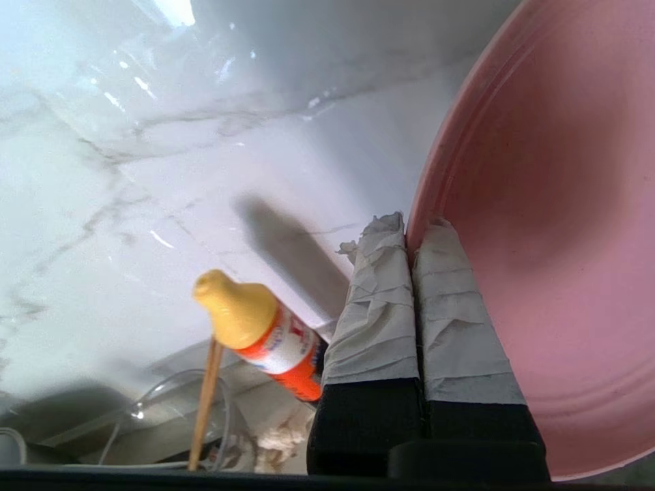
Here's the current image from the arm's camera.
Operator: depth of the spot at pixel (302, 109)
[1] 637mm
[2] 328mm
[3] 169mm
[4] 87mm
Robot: 2
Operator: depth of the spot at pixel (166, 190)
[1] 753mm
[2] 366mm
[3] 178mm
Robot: 2
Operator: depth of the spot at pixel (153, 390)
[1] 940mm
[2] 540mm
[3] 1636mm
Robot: 2
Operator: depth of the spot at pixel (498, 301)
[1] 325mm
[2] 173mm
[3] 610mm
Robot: 2
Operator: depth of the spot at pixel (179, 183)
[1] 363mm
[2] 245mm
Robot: 1
